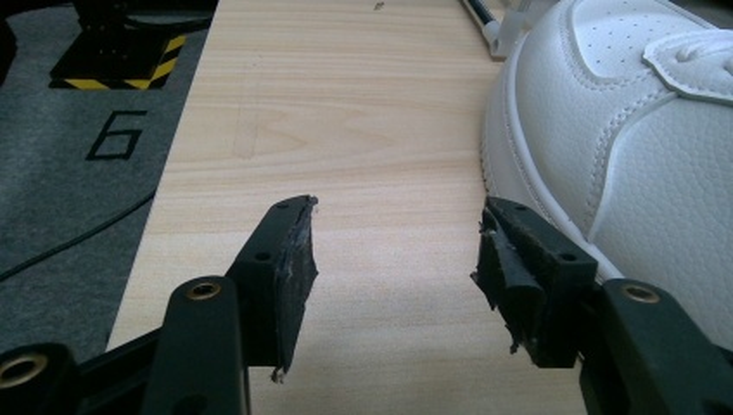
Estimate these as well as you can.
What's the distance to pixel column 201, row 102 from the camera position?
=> 18.9 centimetres.
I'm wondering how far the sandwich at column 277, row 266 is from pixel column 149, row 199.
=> Not in the image.
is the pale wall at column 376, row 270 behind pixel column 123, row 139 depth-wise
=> Not visible.
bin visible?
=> No.
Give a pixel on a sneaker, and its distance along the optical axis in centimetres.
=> column 623, row 147, 10.7 centimetres
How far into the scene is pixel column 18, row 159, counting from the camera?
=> 96.4 centimetres.
